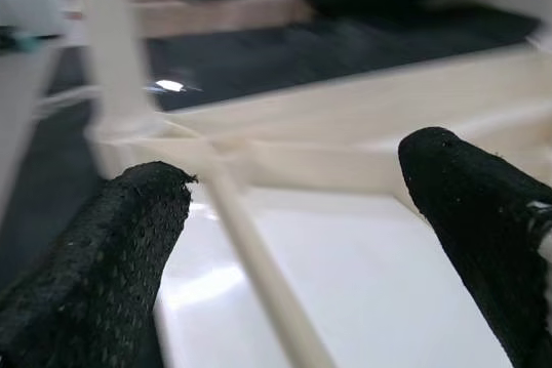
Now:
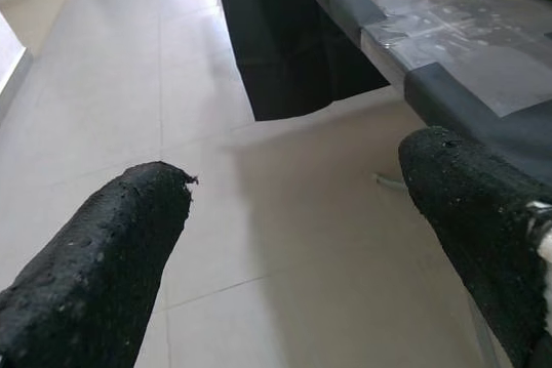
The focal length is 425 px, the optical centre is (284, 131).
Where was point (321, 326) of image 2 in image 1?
out of view
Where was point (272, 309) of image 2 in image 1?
out of view
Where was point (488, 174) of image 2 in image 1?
on the gripper
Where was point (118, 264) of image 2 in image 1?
on the gripper
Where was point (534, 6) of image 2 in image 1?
out of view
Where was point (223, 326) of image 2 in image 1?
out of view
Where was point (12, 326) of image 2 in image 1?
on the gripper
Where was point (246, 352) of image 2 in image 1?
out of view
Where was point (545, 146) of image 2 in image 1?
out of view
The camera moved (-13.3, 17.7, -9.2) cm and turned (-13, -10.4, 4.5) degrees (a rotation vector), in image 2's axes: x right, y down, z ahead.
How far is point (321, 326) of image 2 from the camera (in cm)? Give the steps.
In image 1: out of view, so can't triangulate
Estimated depth: about 84.8 cm
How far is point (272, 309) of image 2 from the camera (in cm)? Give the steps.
In image 1: out of view, so can't triangulate
Estimated depth: about 89.1 cm
